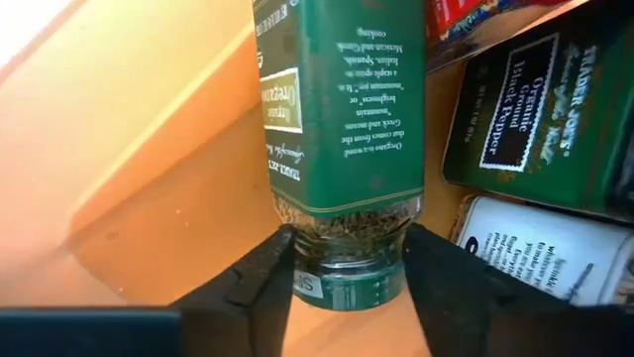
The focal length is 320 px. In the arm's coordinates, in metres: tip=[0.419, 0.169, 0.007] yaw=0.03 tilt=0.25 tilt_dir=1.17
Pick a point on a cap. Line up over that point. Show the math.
Cap: at (351, 290)
Where the gripper would land: (349, 237)
Offset right in the image ≈ -0.002 m
Offset up in the image ≈ -0.011 m
Image right, in the arm's axes = (cos(yaw), sin(yaw)) = (cos(0.03), sin(0.03)) = (1.000, 0.030)
Image up, in the arm's axes = (-sin(yaw), cos(yaw)) = (-0.030, 1.000)
Move = offset right × image right + offset up × image up = -0.002 × (1.000, 0.030) + (-0.011) × (-0.030, 1.000) = (-0.002, -0.011) m
New position = tip + move = (0.419, 0.169) + (-0.002, -0.011) = (0.417, 0.158) m
Length of the move = √((-0.002)² + (-0.011)²) = 0.011 m
Lined up before the move (within 0.02 m)? 0.011 < 0.02, so yes
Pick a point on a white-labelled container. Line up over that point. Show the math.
White-labelled container: at (536, 252)
Where the gripper would land: (349, 237)
Offset right in the image ≈ 0.051 m
Offset up in the image ≈ 0.000 m
Image right, in the arm's axes = (cos(yaw), sin(yaw)) = (cos(0.03), sin(0.03)) = (1.000, 0.030)
Image up, in the arm's axes = (-sin(yaw), cos(yaw)) = (-0.030, 1.000)
Move = offset right × image right + offset up × image up = 0.051 × (1.000, 0.030) + 0.000 × (-0.030, 1.000) = (0.051, 0.002) m
New position = tip + move = (0.419, 0.169) + (0.051, 0.002) = (0.470, 0.171) m
Length of the move = √(0.051² + 0.002²) = 0.051 m
Lined up before the move (within 0.02 m)? 0.051 ≥ 0.02, so no
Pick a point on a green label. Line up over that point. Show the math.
Green label: at (337, 118)
Where the gripper would land: (349, 237)
Offset right in the image ≈ -0.009 m
Offset up in the image ≈ 0.038 m
Image right, in the arm's axes = (cos(yaw), sin(yaw)) = (cos(0.03), sin(0.03)) = (1.000, 0.030)
Image up, in the arm's axes = (-sin(yaw), cos(yaw)) = (-0.030, 1.000)
Move = offset right × image right + offset up × image up = -0.009 × (1.000, 0.030) + 0.038 × (-0.030, 1.000) = (-0.010, 0.038) m
New position = tip + move = (0.419, 0.169) + (-0.010, 0.038) = (0.409, 0.207) m
Length of the move = √((-0.010)² + 0.038²) = 0.039 m
Lined up before the move (within 0.02 m)? 0.039 ≥ 0.02, so no
